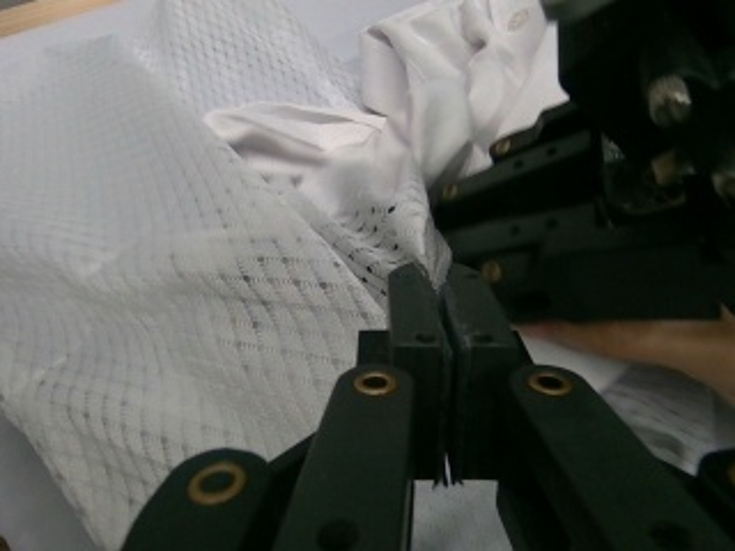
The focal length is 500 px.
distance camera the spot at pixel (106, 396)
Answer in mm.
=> 164 millimetres
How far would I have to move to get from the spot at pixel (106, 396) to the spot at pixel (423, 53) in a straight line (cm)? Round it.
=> 19 centimetres
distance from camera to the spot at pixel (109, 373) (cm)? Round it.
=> 17 centimetres
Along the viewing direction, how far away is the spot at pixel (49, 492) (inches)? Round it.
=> 6 inches
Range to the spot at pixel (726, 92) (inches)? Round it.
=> 3 inches
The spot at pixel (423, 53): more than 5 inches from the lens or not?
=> yes
